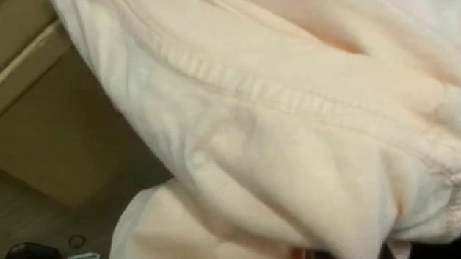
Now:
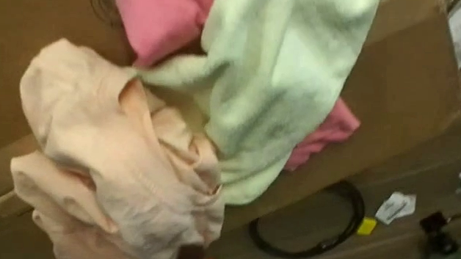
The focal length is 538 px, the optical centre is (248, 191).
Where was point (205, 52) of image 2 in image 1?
out of view
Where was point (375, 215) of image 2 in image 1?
hidden
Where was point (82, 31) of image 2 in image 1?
out of view
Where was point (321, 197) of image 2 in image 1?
hidden
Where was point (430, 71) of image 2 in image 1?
out of view
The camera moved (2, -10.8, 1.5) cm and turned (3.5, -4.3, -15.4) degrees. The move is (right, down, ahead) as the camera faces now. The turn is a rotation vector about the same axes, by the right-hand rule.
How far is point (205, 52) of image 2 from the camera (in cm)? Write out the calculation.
Same point in image 1: out of view, so can't triangulate
Depth by eye ≈ 38.1 cm
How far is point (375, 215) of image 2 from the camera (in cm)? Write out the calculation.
Same point in image 1: hidden, so can't triangulate
Depth by eye ≈ 104.5 cm
